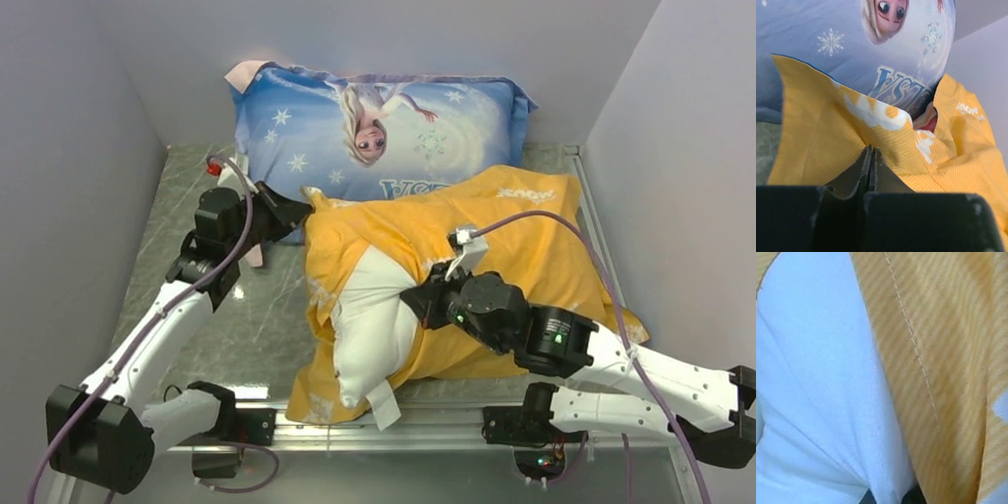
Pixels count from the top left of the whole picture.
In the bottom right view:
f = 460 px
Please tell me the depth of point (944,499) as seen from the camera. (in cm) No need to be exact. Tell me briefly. Looking through the camera, point (944,499) is about 12 cm away.
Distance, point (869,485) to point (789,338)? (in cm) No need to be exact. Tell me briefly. From point (869,485) to point (789,338) it is 6 cm.
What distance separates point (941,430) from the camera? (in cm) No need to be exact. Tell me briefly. The camera sees point (941,430) at a depth of 12 cm.
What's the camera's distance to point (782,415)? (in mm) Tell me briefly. From where the picture was taken, point (782,415) is about 164 mm away.
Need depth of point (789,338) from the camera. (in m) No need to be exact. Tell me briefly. The estimated depth of point (789,338) from the camera is 0.16 m.
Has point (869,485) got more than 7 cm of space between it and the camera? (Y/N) Y
